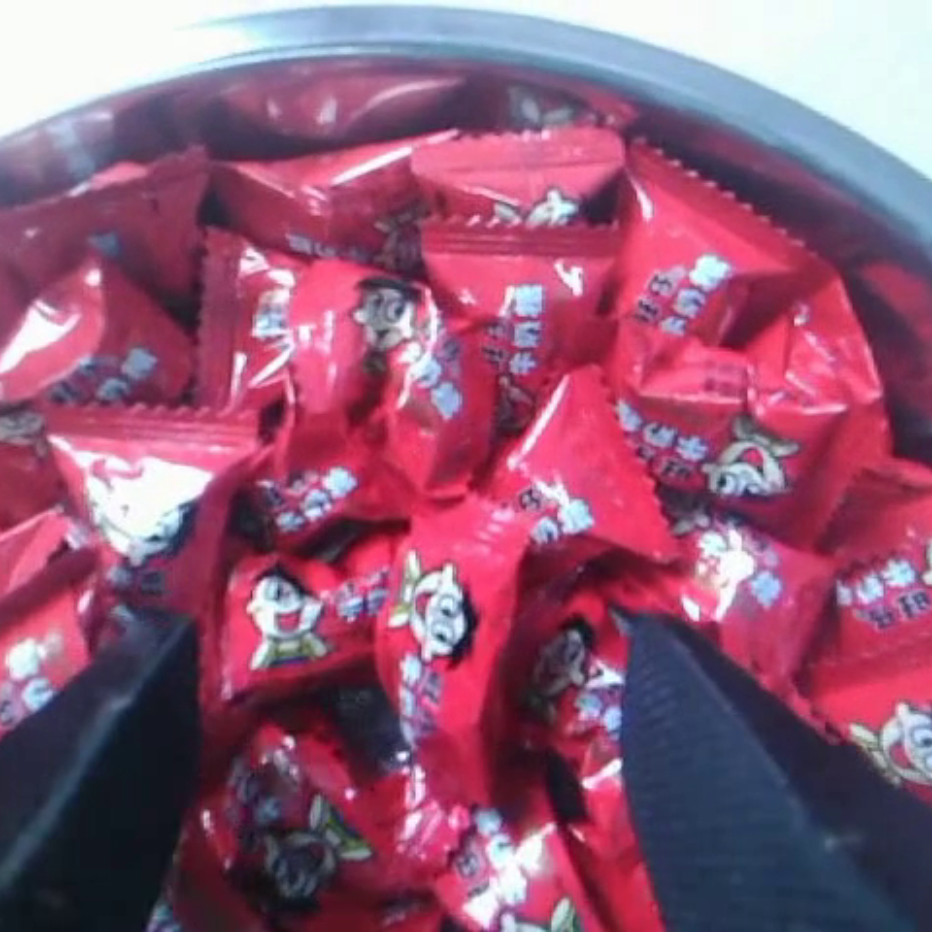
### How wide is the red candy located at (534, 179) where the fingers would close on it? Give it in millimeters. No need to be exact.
13 mm.

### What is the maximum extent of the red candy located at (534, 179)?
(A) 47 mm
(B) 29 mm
(B) 29 mm

